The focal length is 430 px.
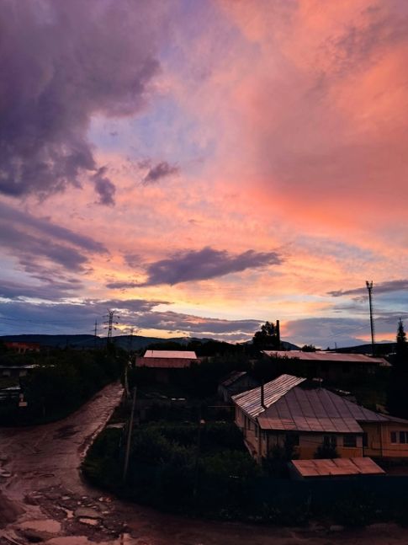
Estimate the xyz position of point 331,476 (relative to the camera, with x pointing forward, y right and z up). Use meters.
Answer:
(23.03, 6.79, -10.93)

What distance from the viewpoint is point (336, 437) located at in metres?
28.0

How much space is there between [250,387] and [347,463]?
26332mm

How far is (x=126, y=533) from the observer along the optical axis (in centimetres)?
1912

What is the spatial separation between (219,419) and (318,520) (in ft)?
78.7

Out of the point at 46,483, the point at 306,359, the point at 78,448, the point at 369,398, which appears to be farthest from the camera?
the point at 306,359

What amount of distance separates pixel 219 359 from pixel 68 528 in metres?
44.1

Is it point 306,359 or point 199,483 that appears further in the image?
point 306,359

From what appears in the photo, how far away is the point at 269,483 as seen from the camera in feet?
70.6

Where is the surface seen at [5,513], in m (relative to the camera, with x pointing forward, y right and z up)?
(20.93, -9.65, -11.73)

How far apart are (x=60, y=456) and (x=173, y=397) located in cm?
2315

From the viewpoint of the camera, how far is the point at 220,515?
2084cm

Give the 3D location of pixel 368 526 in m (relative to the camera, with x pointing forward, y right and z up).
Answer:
(19.90, 7.62, -11.78)

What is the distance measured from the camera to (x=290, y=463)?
25.3 metres

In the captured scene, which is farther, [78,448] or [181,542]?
[78,448]

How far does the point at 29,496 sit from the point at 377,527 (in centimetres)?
1789

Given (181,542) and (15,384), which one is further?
(15,384)

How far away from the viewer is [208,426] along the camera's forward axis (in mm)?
36522

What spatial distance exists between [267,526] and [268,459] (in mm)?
7075

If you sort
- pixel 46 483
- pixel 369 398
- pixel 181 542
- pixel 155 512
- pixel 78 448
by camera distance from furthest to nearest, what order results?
1. pixel 369 398
2. pixel 78 448
3. pixel 46 483
4. pixel 155 512
5. pixel 181 542

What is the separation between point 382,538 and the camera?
18777 mm

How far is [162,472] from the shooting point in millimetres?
23435

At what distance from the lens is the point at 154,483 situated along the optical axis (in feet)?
79.8
